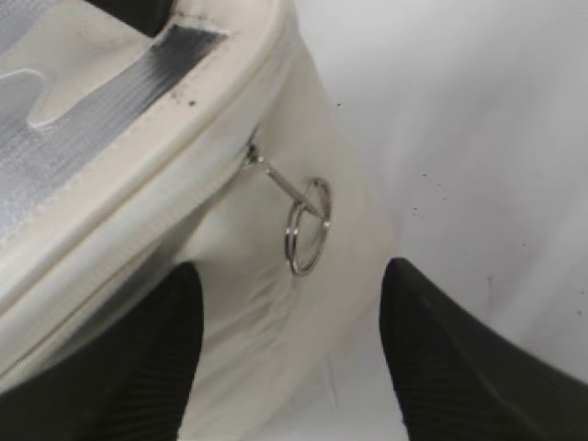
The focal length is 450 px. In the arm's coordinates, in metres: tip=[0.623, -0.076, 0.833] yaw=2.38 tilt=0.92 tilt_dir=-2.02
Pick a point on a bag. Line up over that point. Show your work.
Bag: pixel (158, 153)
Where the gripper would land: (373, 345)
Offset right in the picture ≈ -0.018 m
Offset up in the picture ≈ 0.027 m
Picture right, in the arm's axes = (cos(yaw), sin(yaw)) = (cos(2.38), sin(2.38)) = (-0.724, 0.690)
Picture up, in the arm's axes = (-sin(yaw), cos(yaw)) = (-0.690, -0.724)
Move = offset right × picture right + offset up × picture up = -0.018 × (-0.724, 0.690) + 0.027 × (-0.690, -0.724) = (-0.006, -0.032) m
Goal = tip + move = (0.623, -0.076) + (-0.006, -0.032) = (0.617, -0.108) m
Length of the move = √((-0.006)² + (-0.032)²) = 0.033 m
Lined up before moving (within 0.02 m)? 0.033 ≥ 0.02, so no
